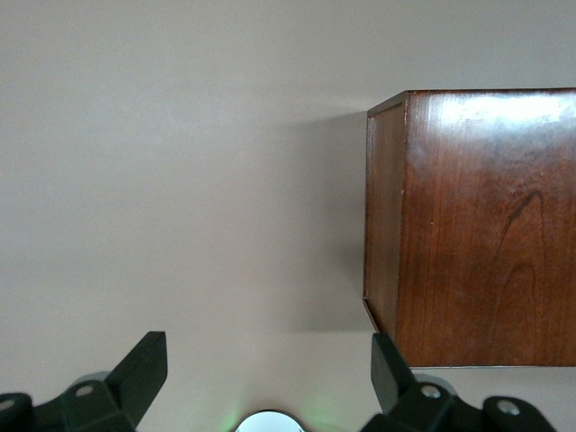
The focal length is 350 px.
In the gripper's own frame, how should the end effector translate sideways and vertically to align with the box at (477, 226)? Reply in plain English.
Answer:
Aligning the claw with the box at (477, 226) in the end effector's frame takes 23 centimeters right and 3 centimeters up.
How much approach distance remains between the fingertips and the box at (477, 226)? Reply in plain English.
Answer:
In the pointing direction, the distance still to close between the jaws and the box at (477, 226) is 25 centimeters.
